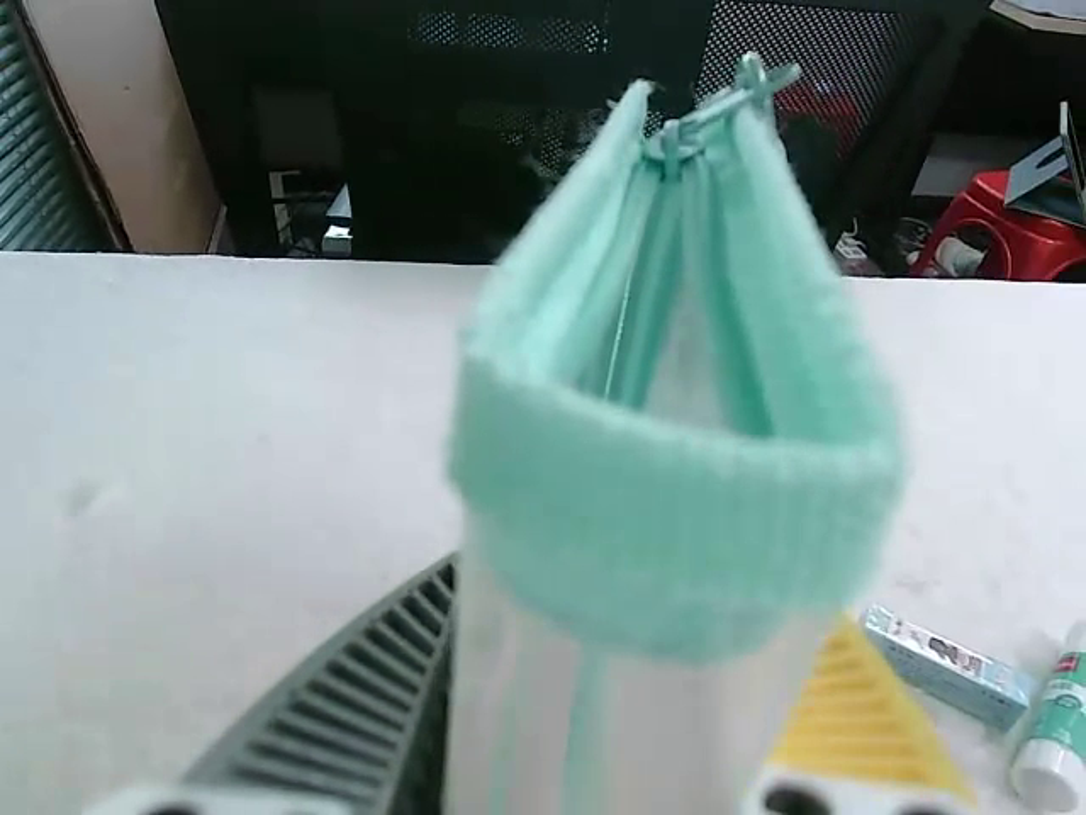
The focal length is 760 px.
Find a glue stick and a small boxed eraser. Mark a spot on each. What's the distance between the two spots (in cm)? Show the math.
Glue stick: pixel (1052, 736), depth ≈ 25.0 cm
Small boxed eraser: pixel (942, 668), depth ≈ 27.0 cm
Gap in the image plane ≈ 3.1 cm
Depth gap = 27.0 - 25.0 = 2.0 cm
Straight-line distance = √(gap in the image plane² + depth gap²) = √(3.1² + 2.0²) = 3.7 cm
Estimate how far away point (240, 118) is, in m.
1.277
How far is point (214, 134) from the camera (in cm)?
125.2
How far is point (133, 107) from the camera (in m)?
0.982
